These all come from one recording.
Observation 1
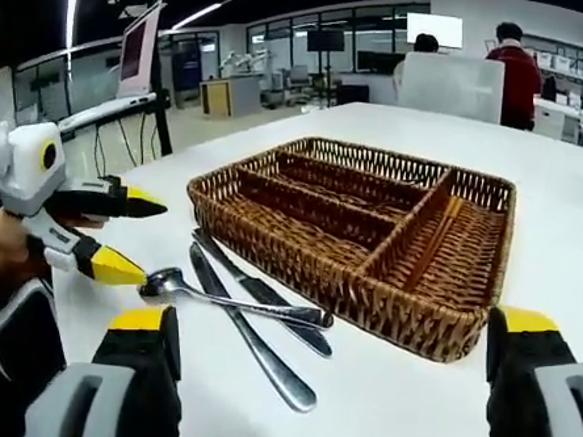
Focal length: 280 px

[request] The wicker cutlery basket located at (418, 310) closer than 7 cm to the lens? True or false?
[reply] false
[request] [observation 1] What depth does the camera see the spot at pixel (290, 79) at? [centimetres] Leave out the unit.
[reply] 499.5
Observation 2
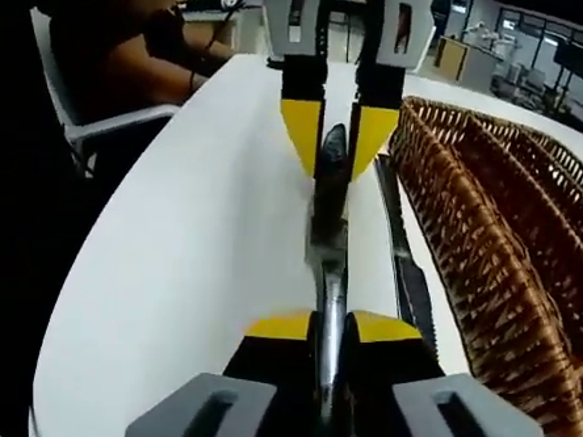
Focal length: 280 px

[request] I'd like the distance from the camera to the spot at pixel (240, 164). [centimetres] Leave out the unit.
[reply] 21.3
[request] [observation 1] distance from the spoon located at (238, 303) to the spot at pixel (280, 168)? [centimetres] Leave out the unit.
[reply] 27.2
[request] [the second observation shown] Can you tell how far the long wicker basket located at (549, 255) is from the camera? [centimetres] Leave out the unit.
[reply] 12.7
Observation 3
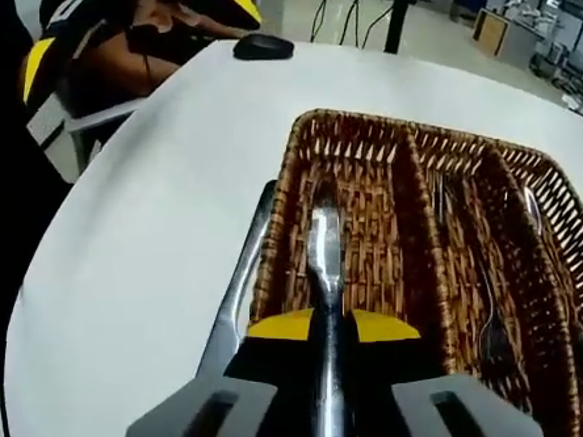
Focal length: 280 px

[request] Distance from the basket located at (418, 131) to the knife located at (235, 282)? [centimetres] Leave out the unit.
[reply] 17.3
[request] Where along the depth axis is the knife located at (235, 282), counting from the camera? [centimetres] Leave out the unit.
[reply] 16.9
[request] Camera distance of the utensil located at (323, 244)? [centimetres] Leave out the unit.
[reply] 15.2
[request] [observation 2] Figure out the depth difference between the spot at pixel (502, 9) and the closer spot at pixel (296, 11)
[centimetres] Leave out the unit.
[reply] 306.8
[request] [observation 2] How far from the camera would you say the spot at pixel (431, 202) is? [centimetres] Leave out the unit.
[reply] 16.3
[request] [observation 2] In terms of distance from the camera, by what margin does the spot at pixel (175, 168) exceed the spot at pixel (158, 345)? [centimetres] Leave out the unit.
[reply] 9.5
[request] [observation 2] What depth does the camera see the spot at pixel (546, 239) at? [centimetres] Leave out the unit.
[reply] 13.1
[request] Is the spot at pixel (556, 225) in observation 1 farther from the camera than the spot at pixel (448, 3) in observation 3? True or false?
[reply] false
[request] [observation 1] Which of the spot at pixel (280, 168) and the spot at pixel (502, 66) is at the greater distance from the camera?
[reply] spot at pixel (502, 66)
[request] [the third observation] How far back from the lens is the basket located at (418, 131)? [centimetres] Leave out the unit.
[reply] 19.3
